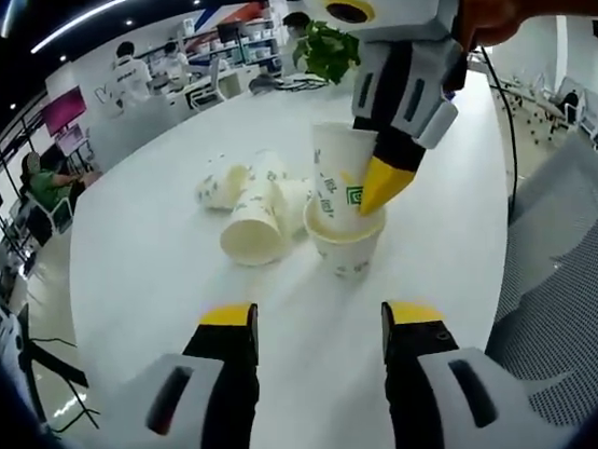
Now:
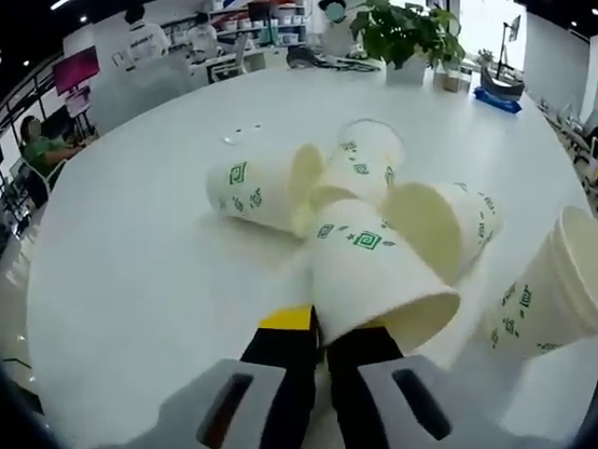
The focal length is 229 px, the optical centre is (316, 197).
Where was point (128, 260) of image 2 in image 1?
[150, 243]
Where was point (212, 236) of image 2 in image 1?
[196, 222]
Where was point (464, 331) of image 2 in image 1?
[318, 255]
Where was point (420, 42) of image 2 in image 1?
[352, 57]
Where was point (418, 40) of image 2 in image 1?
[350, 56]
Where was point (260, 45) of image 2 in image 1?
[234, 64]
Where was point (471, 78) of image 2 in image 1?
hidden
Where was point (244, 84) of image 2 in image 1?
[216, 115]
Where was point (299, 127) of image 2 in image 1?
[248, 151]
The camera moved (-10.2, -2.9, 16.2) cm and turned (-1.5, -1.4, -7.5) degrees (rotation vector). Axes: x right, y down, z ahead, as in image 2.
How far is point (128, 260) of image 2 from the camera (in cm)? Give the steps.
Same point in image 1: (150, 243)
Lens distortion: too large to triangulate
Estimated depth ≈ 16.4 cm
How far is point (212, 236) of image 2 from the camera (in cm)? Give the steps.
Same point in image 1: (196, 222)
Lens distortion: too large to triangulate
Estimated depth ≈ 19.0 cm
